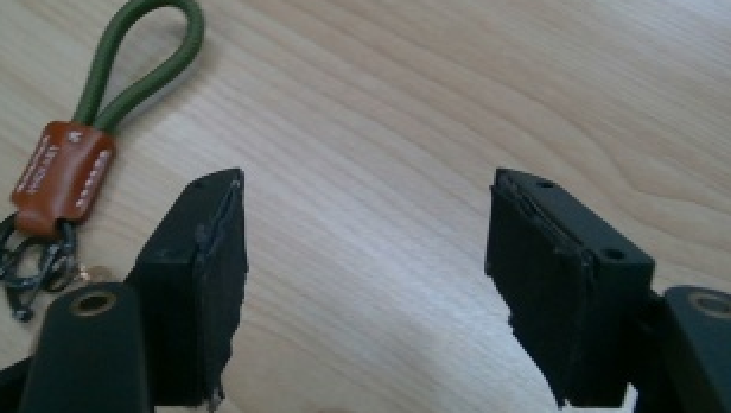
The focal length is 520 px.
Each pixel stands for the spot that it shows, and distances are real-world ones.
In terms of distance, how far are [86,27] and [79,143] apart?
65 millimetres

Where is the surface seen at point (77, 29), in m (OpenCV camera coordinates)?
(-0.120, -0.074, 0.201)

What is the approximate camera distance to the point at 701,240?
6.93 inches

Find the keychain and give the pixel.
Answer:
[77,160]

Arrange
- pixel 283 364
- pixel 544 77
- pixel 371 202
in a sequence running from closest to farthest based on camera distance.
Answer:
pixel 283 364 < pixel 371 202 < pixel 544 77

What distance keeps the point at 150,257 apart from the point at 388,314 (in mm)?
104

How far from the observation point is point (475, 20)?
0.207 metres

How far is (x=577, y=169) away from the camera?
0.603 feet

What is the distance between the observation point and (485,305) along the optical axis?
0.165m

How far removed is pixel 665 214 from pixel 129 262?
0.178m

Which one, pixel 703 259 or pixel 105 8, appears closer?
pixel 703 259

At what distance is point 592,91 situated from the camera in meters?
0.196

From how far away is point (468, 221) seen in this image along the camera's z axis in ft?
0.574

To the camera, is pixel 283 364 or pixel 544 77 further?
pixel 544 77

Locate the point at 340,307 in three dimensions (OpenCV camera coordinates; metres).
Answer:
(-0.008, 0.031, 0.163)

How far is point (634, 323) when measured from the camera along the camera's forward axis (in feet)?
0.240

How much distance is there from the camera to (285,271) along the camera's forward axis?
0.546 ft
